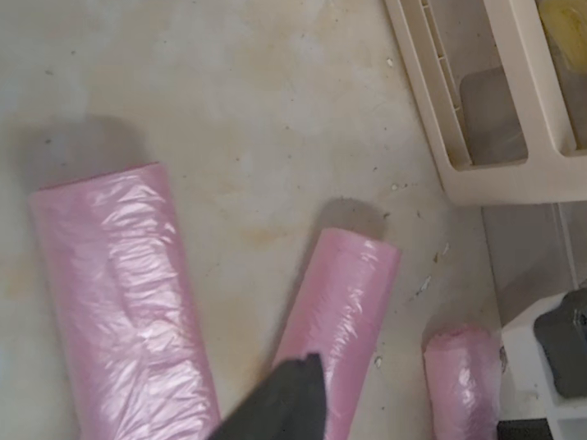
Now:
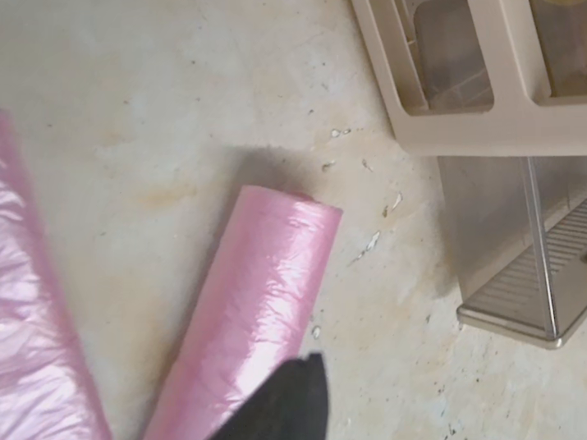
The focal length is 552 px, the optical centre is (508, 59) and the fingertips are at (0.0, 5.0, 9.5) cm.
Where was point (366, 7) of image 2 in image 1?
[420, 81]
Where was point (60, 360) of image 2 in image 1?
[193, 358]
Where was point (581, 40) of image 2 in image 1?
out of view
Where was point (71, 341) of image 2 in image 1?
[199, 344]
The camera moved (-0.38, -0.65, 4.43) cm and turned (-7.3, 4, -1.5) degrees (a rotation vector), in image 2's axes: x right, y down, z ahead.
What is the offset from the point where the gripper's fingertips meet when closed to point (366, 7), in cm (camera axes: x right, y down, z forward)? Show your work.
Match in image 1: (420, 81)
Lens distortion: small
Corrected for the turn = (420, 81) rotated by (7.3, -4, 1.5) degrees = (380, 7)
Shift in x = 380 − 366 = 14 px
Pixels from centre = 380 − 508 = -128 px
Depth = (focal length × move right − pixels from centre × move ahead) / shift = (552 × (-0.38) − (-128) × 4.43) / 14 = (-209.76 − (-567.04)) / 14 = 357.28 / 14 = 25.5 cm
Right of the camera ≈ -6.6 cm
Down from the camera ≈ -2.2 cm
From the fingertips = (right, down, depth) − fingertips = (-6.6, -2.2, 25.5) − (0.0, 5.0, 9.5) = (-6.6, -7.2, 16.0) cm
Is that point where the fingertips would close? no
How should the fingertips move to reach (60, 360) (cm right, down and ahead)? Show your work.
Match in image 1: (193, 358)
Lens distortion: small
Corrected for the turn = (193, 358) rotated by (7.3, -4, 1.5) degrees = (153, 274)
Shift in x = 153 − 60 = 93 px
Pixels from centre = 153 − 508 = -355 px
Depth = (focal length × move right − pixels from centre × move ahead) / shift = (552 × (-0.38) − (-355) × 4.43) / 93 = (-209.76 − (-1572.65)) / 93 = 1362.89 / 93 = 14.7 cm
Right of the camera ≈ -12.0 cm
Down from the camera ≈ 7.5 cm
From the fingertips = (right, down, depth) − fingertips = (-12.0, 7.5, 14.7) − (0.0, 5.0, 9.5) = (-12.0, 2.5, 5.2) cm
Is that point where the fingertips would close? no
